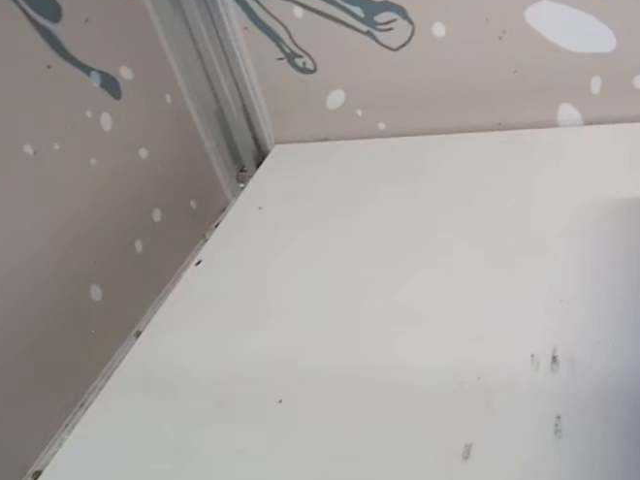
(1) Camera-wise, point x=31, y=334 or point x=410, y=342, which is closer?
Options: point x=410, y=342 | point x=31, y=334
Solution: point x=410, y=342
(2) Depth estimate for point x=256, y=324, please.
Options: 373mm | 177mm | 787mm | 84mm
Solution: 373mm
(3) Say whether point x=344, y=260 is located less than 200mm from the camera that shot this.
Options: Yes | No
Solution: No
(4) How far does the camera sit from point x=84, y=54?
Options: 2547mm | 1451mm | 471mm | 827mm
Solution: 471mm
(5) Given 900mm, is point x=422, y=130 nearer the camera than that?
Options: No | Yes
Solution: Yes
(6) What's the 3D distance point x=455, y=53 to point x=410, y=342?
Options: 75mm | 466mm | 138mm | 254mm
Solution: 254mm
